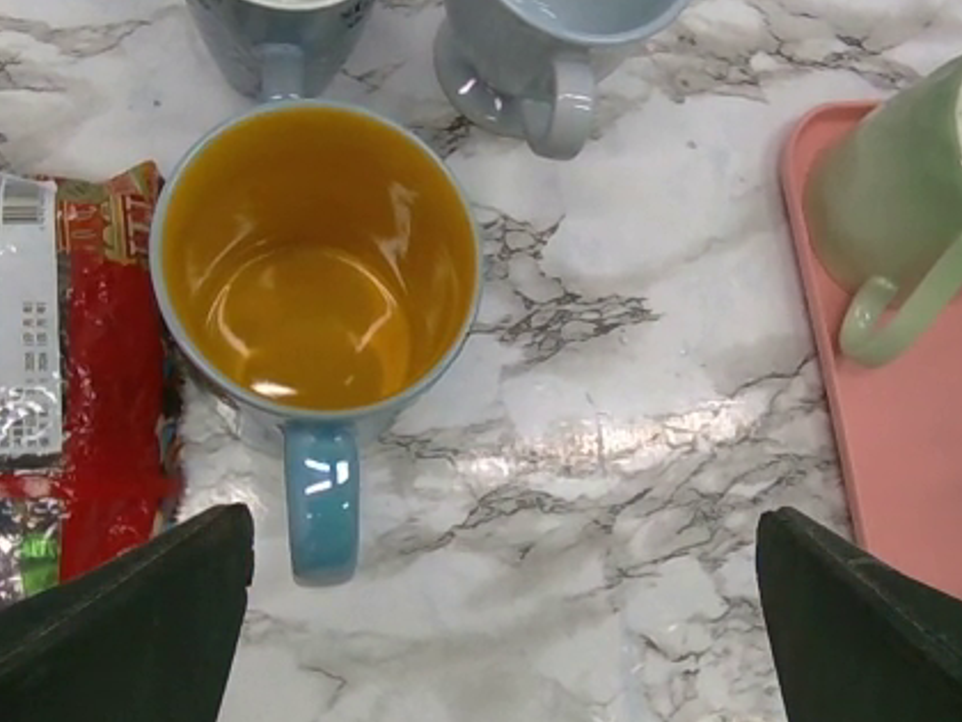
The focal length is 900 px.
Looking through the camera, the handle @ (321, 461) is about 233 millimeters away.
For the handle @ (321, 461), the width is 18 millimeters.
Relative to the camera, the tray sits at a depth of 415 millimeters.
